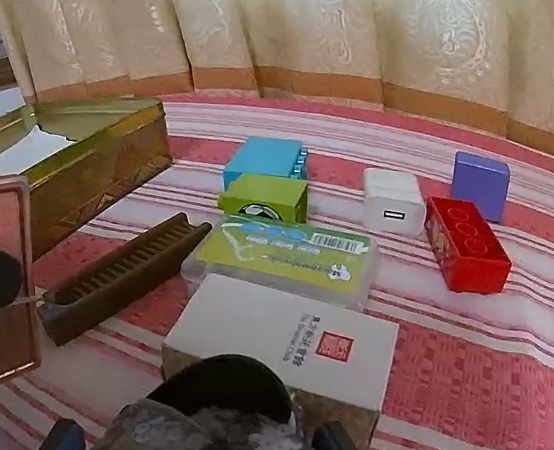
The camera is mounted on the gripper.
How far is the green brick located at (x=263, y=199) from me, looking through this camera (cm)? Around 21.2 centimeters.
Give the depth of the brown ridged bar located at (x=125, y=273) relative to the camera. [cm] 18.1 centimeters.
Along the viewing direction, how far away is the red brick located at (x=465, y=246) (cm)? I'd estimate 20.0 centimeters.
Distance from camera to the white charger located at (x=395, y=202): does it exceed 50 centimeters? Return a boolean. False
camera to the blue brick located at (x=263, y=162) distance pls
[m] About 0.255 meters from the camera.
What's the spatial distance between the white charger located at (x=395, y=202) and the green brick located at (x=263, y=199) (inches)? Roughly 3.2 inches in a straight line.
